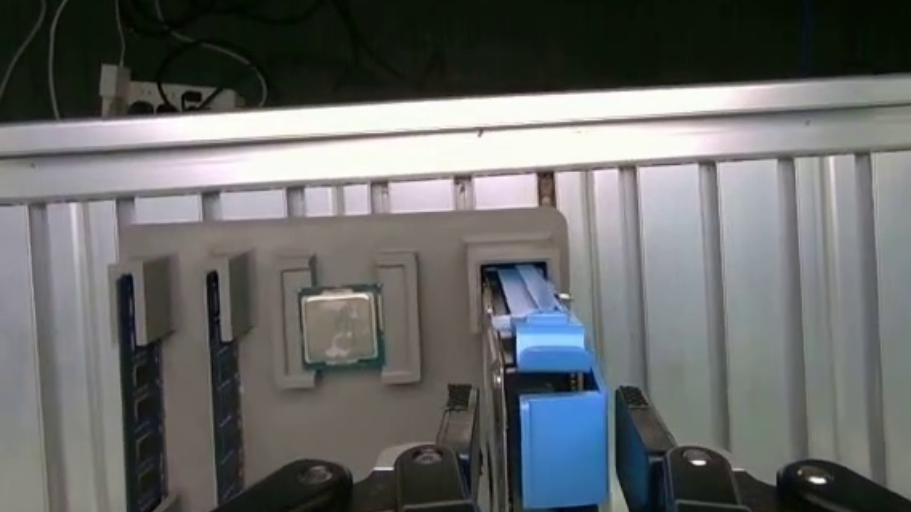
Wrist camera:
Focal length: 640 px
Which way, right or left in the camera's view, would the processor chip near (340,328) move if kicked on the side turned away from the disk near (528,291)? Right.
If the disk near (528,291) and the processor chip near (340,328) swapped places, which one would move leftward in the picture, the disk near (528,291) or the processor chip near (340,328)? The disk.
